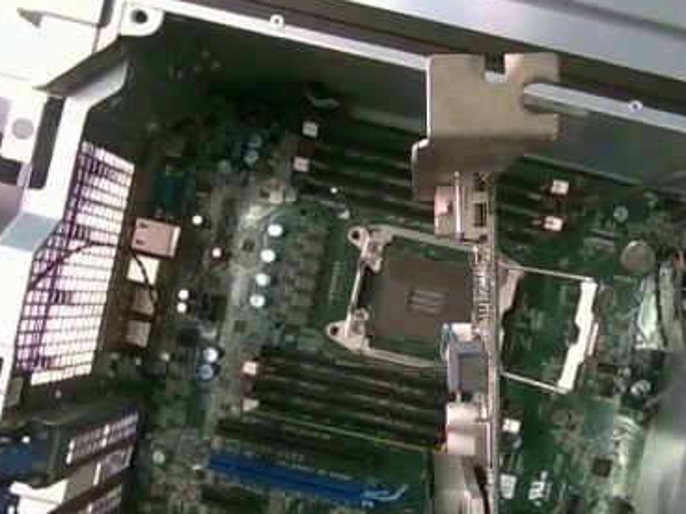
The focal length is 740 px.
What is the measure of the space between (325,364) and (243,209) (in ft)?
0.330

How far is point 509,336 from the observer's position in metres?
0.412

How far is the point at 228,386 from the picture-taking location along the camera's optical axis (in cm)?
42.8

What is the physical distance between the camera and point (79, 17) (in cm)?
29.2

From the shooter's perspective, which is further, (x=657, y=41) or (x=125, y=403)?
(x=657, y=41)

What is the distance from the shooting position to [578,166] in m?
0.411

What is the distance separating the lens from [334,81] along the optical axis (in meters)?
0.368

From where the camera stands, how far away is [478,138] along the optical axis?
13.3 centimetres

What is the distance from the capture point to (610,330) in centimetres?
40.7

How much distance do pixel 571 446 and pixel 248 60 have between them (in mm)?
271

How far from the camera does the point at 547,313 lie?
41.3cm

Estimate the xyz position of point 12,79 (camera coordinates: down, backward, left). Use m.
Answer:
(-0.106, -0.475, 0.197)

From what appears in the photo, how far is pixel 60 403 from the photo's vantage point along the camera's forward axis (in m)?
0.360

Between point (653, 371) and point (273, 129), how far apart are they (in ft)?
0.854

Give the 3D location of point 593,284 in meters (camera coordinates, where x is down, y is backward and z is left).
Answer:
(0.014, -0.365, -0.129)

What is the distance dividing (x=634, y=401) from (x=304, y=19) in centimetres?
27.6

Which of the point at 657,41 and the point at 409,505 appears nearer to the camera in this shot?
the point at 409,505

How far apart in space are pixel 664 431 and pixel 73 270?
13.14 inches

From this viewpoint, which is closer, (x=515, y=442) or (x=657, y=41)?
(x=515, y=442)

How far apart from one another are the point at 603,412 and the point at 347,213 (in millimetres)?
188

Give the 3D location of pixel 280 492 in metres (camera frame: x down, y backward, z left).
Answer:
(0.136, -0.421, 0.036)
